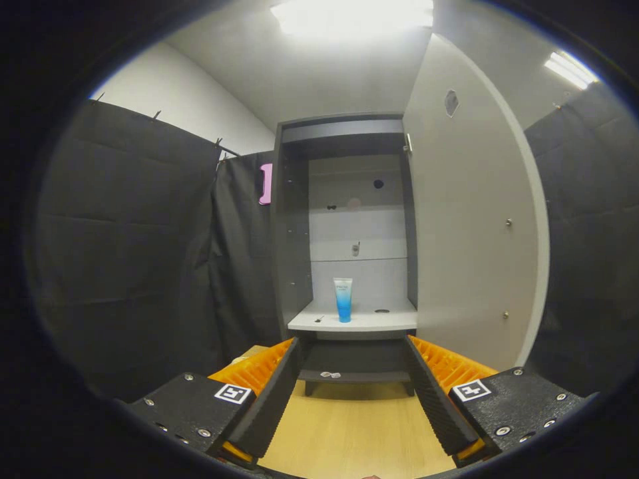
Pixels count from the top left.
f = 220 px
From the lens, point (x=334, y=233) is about 790 mm away.
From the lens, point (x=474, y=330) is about 182 mm away.
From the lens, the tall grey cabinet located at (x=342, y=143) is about 624 mm away.
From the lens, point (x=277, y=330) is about 1042 mm away.
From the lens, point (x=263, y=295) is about 1099 mm away.
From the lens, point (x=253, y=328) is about 1068 mm away.
